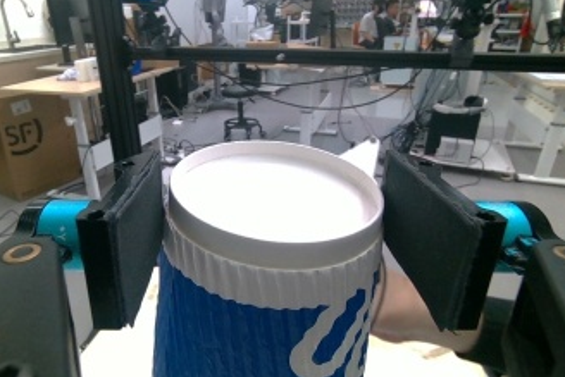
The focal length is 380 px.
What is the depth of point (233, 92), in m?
3.262
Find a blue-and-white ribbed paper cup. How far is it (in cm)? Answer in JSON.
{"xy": [271, 255], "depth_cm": 7.9}
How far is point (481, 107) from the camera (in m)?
2.449
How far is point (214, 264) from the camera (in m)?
0.083
